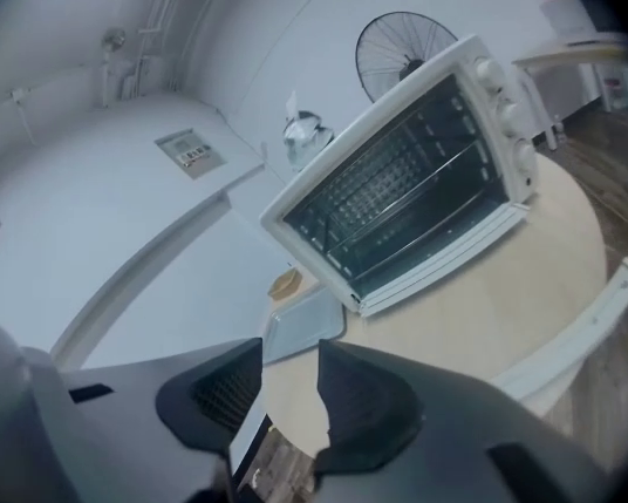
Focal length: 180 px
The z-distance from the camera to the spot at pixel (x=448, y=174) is 35 centimetres.
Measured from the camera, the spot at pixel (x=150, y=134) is 101 centimetres away.
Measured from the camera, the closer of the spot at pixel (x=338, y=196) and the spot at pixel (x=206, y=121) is the spot at pixel (x=338, y=196).
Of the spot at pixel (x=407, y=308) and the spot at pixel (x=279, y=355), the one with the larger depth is the spot at pixel (x=279, y=355).
